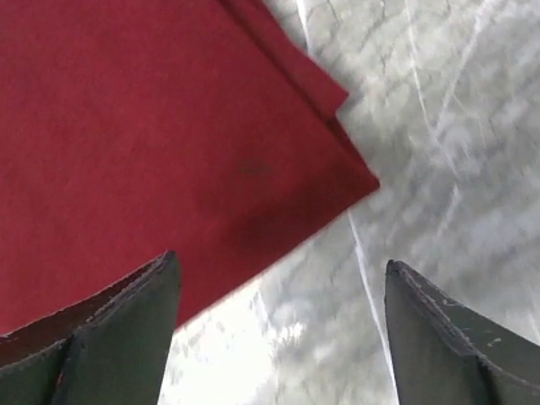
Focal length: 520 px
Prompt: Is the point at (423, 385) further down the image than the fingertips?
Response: Yes.

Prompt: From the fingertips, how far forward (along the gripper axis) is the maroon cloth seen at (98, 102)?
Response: 6 cm.

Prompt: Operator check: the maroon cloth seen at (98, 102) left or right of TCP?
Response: Hmm, left.

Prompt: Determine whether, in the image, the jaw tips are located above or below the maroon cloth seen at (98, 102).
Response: In the image, the jaw tips are below the maroon cloth seen at (98, 102).

